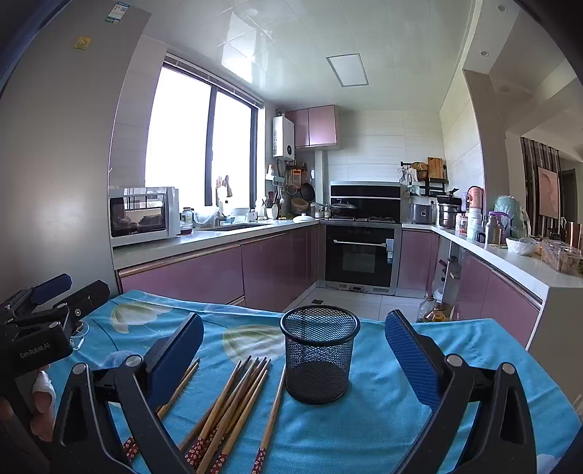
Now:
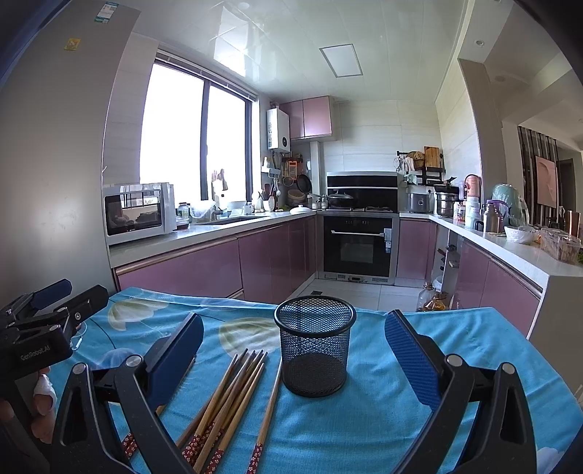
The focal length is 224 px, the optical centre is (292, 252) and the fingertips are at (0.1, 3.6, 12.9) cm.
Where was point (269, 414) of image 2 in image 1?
[273, 420]
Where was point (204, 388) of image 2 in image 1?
[207, 393]
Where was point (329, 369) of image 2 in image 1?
[332, 377]
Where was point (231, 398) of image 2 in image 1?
[235, 403]
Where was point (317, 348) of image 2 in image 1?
[321, 356]
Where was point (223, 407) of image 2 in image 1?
[226, 411]
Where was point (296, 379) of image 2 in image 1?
[299, 386]
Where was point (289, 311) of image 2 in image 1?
[294, 319]
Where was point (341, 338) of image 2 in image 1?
[345, 347]
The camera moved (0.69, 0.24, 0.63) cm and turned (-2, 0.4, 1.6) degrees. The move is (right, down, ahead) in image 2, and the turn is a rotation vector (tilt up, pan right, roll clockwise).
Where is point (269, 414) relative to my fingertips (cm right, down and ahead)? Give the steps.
Match in image 1: (273, 420)
Lens distortion: too large to triangulate
Depth ≈ 19.5 cm
Right of the camera ≈ -2.5 cm
Down from the camera ≈ 17.5 cm
Offset = (right, down, depth) - fingertips = (-2.5, 17.5, 19.5) - (0.1, 3.6, 12.9) = (-2.6, 13.9, 6.6) cm
Would the fingertips close on that exact spot? no
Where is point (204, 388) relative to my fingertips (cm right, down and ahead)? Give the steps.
Match in image 1: (207, 393)
Lens distortion: too large to triangulate
Depth ≈ 23.1 cm
Right of the camera ≈ -11.3 cm
Down from the camera ≈ 17.3 cm
Offset = (right, down, depth) - fingertips = (-11.3, 17.3, 23.1) - (0.1, 3.6, 12.9) = (-11.4, 13.7, 10.2) cm
Would the fingertips close on that exact spot? no
